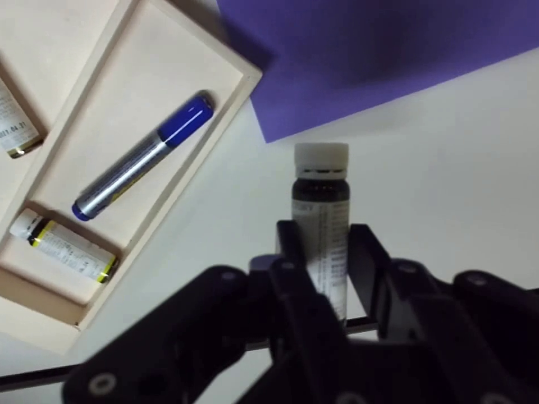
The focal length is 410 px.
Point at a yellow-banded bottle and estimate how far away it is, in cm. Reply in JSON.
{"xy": [72, 251], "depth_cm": 30.9}
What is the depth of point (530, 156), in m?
0.33
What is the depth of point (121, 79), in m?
0.28
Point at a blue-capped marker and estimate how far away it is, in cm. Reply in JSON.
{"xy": [142, 157], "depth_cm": 28.5}
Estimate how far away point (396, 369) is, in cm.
8.8
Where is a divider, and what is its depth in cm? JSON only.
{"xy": [56, 141], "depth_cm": 27.6}
